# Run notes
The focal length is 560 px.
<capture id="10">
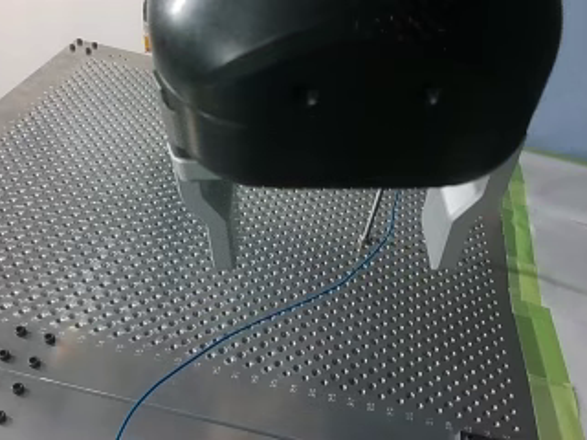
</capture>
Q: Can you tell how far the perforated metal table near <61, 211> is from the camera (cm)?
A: 70.1 cm
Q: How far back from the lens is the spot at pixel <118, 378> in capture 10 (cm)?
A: 53.1 cm
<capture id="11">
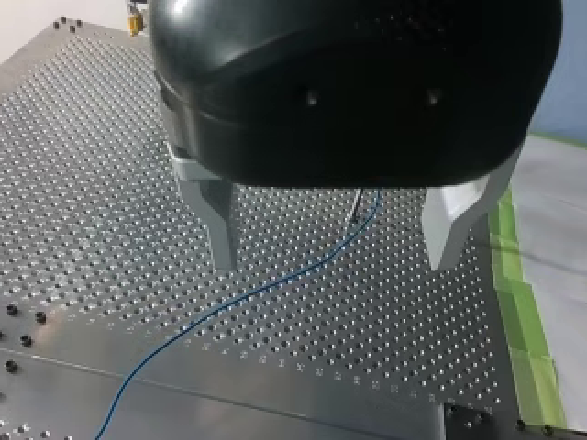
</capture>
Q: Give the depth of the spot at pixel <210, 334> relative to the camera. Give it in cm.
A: 58.0 cm
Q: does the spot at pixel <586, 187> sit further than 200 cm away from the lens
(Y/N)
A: N
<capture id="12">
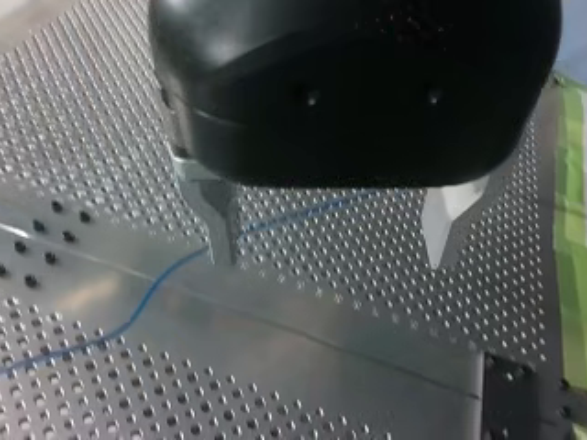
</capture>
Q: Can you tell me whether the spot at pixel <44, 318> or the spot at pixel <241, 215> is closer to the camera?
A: the spot at pixel <44, 318>
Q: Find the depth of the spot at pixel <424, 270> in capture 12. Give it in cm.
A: 60.3 cm
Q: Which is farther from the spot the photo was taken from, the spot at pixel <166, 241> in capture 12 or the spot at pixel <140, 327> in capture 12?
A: the spot at pixel <166, 241> in capture 12
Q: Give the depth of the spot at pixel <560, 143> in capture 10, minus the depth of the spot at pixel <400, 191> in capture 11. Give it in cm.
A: 34.0 cm
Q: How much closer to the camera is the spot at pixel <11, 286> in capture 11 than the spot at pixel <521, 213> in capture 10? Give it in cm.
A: 29.4 cm
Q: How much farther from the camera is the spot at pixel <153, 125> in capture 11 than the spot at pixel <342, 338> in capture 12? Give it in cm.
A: 33.3 cm
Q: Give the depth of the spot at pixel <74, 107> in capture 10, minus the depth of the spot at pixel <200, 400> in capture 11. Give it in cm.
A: 37.3 cm
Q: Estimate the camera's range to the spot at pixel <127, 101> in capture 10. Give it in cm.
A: 93.8 cm
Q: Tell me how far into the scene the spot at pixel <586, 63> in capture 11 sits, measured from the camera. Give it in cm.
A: 123.8 cm
